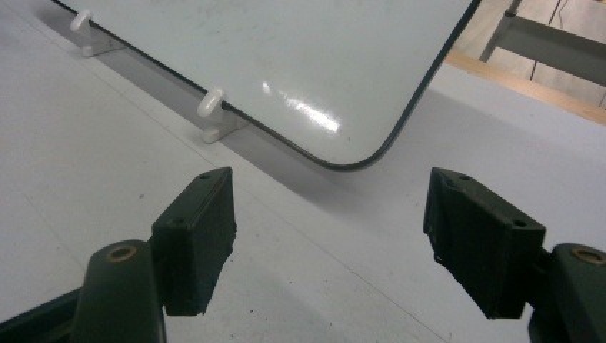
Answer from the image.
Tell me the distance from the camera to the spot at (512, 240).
About 67 mm.
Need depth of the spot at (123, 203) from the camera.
About 184 mm.
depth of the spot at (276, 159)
About 224 mm.
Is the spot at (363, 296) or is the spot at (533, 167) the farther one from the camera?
The spot at (533, 167).
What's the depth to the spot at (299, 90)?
About 197 mm.
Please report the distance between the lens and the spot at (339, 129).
About 185 mm.
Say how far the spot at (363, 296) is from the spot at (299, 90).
About 127 mm.
